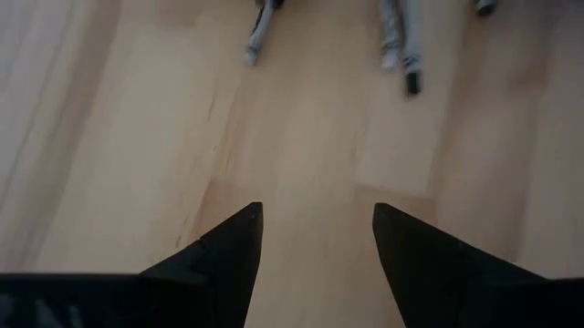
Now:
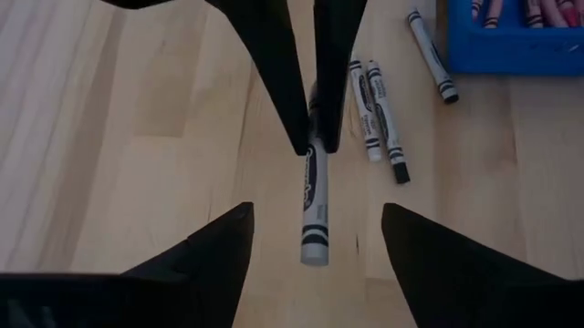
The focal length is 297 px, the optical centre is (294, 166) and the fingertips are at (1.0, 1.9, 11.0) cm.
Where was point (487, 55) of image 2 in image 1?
out of view
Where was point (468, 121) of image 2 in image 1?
[501, 37]
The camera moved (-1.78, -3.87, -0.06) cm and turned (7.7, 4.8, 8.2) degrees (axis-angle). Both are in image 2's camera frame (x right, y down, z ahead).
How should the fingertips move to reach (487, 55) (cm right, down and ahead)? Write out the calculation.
In image 1: out of view, so can't triangulate
Estimated depth ≈ 17.3 cm
Right of the camera ≈ 11.4 cm
Down from the camera ≈ -6.6 cm
Offset = (right, down, depth) − fingertips = (11.4, -6.6, 17.3) − (1.0, 1.9, 11.0) = (10.4, -8.5, 6.3) cm
Between the fingers? no
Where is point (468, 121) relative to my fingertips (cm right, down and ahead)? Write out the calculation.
In image 1: (501, 37)
Lens distortion: small
With the camera's turn undone = (501, 37) rotated by (-7.7, -4.8, -8.2) degrees = (441, 64)
Disparity in y = 64 − 121 = -57 px
Pixels from centre = 64 − 166 = -102 px
Depth = (focal length × move down − pixels from centre × move ahead) / disparity = (297 × (-3.87) − (-102) × (-0.06)) / (-57) = (-1149.39 − 6.12) / (-57) = -1155.51 / (-57) = 20.3 cm
Right of the camera = (x − centre x) × depth / focal length = (468 − 294) × 20.3 / 297 = 11.9 cm
Down from the camera = (y − centre y) × depth / focal length = (121 − 166) × 20.3 / 297 = -3.1 cm
Offset = (right, down, depth) − fingertips = (11.9, -3.1, 20.3) − (1.0, 1.9, 11.0) = (10.9, -5.0, 9.3) cm
Between the fingers? no
